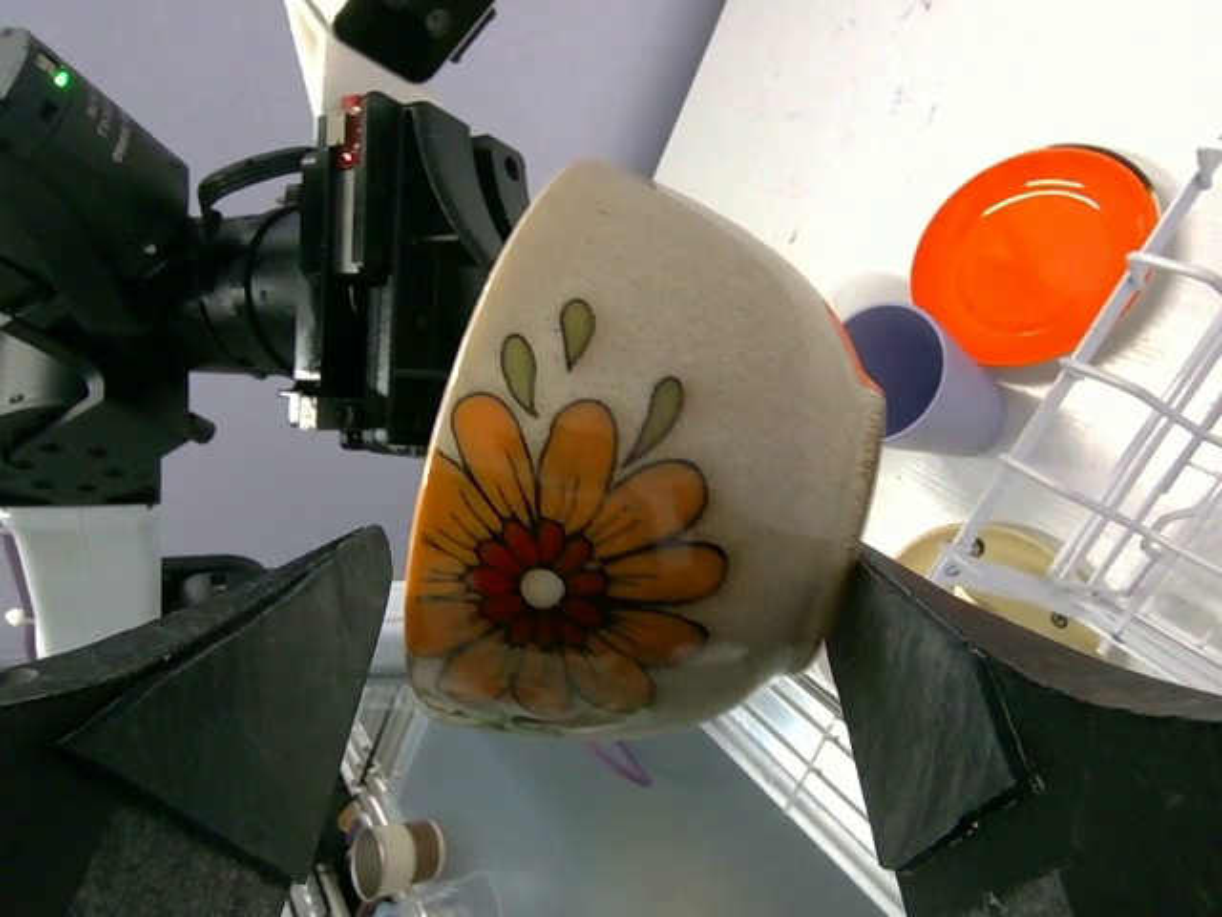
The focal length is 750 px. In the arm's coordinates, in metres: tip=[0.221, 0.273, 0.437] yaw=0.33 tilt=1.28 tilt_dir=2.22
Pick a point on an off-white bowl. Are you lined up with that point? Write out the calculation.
Off-white bowl: pixel (642, 505)
Where the gripper would land if it went straight down: (1153, 619)
Error right in the image ≈ 0.035 m (as if seen from straight overhead; perspective puts the point's pixel left of the landing spot)
Error up in the image ≈ 0.001 m
Image right, in the arm's axes = (cos(yaw), sin(yaw)) = (cos(0.33), sin(0.33)) = (0.946, 0.324)
Image up, in the arm's axes = (-sin(yaw), cos(yaw)) = (-0.324, 0.946)
Move = error right * image right + error up * image up = 0.035 * (0.946, 0.324) + 0.001 * (-0.324, 0.946) = (0.033, 0.012) m
New position = tip + move = (0.221, 0.273) + (0.033, 0.012) = (0.254, 0.285) m
Length of the move = sqrt(0.033^2 + 0.012^2) = 0.035 m
Lined up (within 0.02 m)? 0.035 >= 0.02, so no
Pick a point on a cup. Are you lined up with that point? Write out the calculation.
Cup: pixel (944, 402)
Where the gripper would land if it went straight down: (1153, 619)
Error right in the image ≈ -0.058 m
Error up in the image ≈ 0.119 m
Image right, in the arm's axes = (cos(yaw), sin(yaw)) = (cos(0.33), sin(0.33)) = (0.946, 0.324)
Image up, in the arm's axes = (-sin(yaw), cos(yaw)) = (-0.324, 0.946)
Move = error right * image right + error up * image up = -0.058 * (0.946, 0.324) + 0.119 * (-0.324, 0.946) = (-0.093, 0.094) m
New position = tip + move = (0.221, 0.273) + (-0.093, 0.094) = (0.128, 0.367) m
Length of the move = sqrt((-0.093)^2 + 0.094^2) = 0.132 m
Lined up (within 0.02 m)? 0.132 >= 0.02, so no
